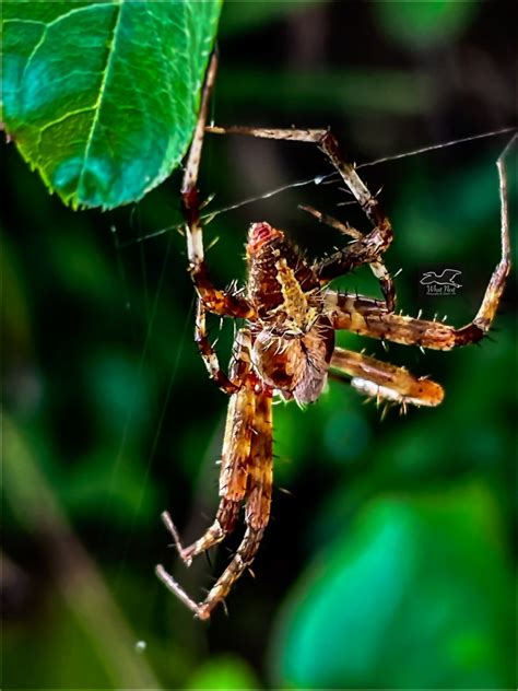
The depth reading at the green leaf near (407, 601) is 0.096 meters.
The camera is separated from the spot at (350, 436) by 0.114 meters.
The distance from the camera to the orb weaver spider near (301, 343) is 0.076 meters.
